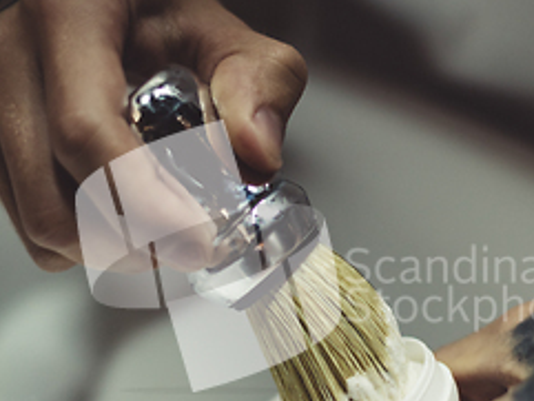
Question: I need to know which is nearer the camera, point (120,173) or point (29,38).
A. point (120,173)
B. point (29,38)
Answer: A.

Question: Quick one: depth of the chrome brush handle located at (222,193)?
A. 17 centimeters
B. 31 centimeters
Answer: B.

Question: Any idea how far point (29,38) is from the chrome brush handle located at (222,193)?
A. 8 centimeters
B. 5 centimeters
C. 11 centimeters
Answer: C.

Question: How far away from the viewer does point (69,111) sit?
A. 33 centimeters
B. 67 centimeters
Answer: A.

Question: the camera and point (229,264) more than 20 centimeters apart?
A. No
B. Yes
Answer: B.

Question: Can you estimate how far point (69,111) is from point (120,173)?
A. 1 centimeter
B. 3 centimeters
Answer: B.

